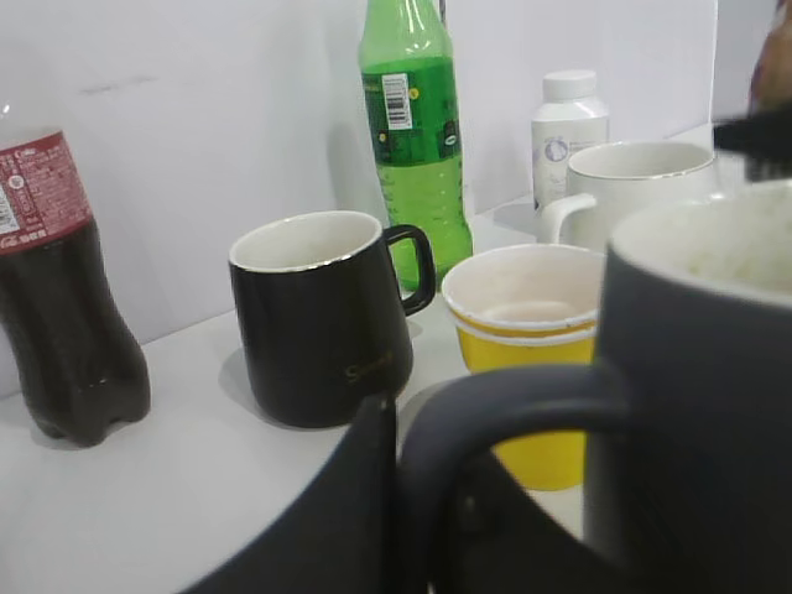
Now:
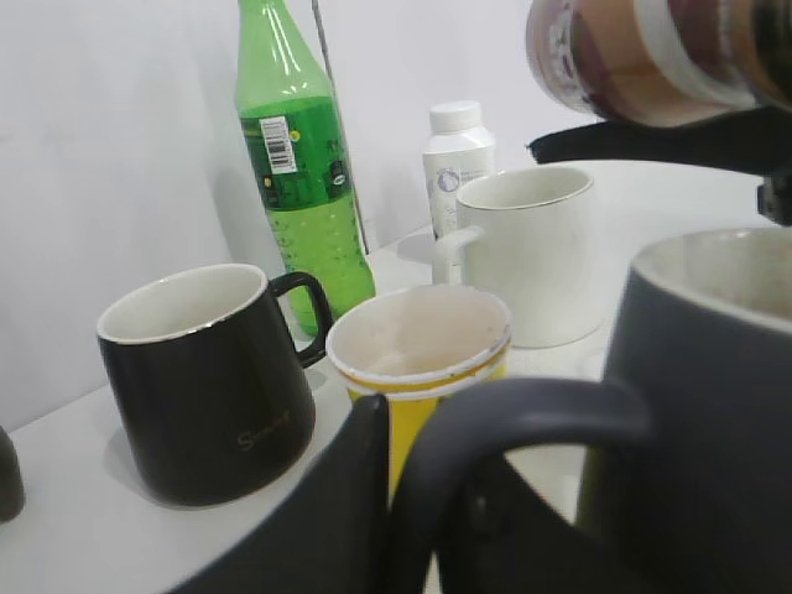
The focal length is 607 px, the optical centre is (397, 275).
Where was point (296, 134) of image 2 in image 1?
[415, 91]
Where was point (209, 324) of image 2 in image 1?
[328, 262]
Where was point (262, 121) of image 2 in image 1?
[384, 78]
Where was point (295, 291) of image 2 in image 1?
[402, 243]
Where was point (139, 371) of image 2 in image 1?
[262, 298]
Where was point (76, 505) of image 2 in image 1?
[195, 415]
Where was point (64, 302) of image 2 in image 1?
[190, 236]
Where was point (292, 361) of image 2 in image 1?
[397, 307]
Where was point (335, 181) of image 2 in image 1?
[447, 141]
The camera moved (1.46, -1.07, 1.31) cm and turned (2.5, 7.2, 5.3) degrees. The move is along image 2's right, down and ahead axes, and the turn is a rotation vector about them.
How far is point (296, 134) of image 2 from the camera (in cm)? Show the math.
Match in image 1: (415, 91)
Lens distortion: small
Corrected for the turn = (415, 91) rotated by (-2.5, -7.2, -5.3) degrees = (323, 121)
Shift in x = 323 - 296 = 27 px
Pixels from centre = 323 - 397 = -74 px
Depth = (focal length * move right - pixels from centre * move ahead) / shift = (607 * 1.46 - (-74) * 1.31) / 27 = (886.22 - (-96.94)) / 27 = 983.16 / 27 = 36.4 cm
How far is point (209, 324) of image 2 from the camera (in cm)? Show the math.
Match in image 1: (328, 262)
Lens distortion: small
Corrected for the turn = (328, 262) rotated by (-2.5, -7.2, -5.3) degrees = (250, 299)
Shift in x = 250 - 209 = 41 px
Pixels from centre = 250 - 397 = -147 px
Depth = (focal length * move right - pixels from centre * move ahead) / shift = (607 * 1.46 - (-147) * 1.31) / 41 = (886.22 - (-192.57)) / 41 = 1078.79 / 41 = 26.3 cm
